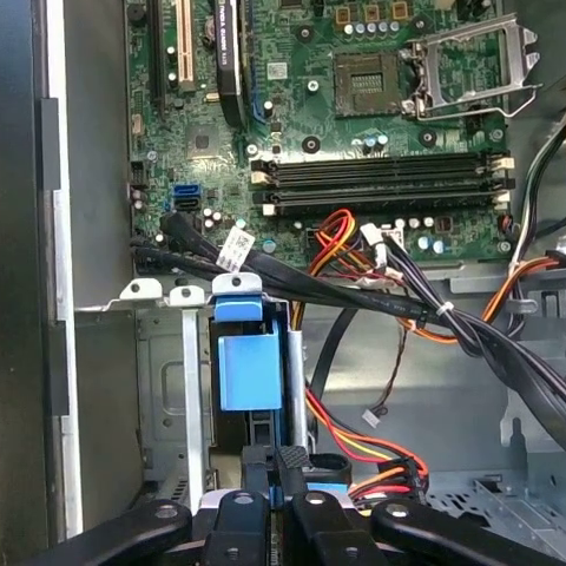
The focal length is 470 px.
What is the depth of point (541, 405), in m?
0.195
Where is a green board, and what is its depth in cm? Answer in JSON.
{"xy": [287, 61], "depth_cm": 30.8}
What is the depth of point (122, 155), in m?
0.293
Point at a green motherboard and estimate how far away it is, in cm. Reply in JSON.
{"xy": [323, 76], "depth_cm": 30.6}
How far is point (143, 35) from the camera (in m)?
0.314
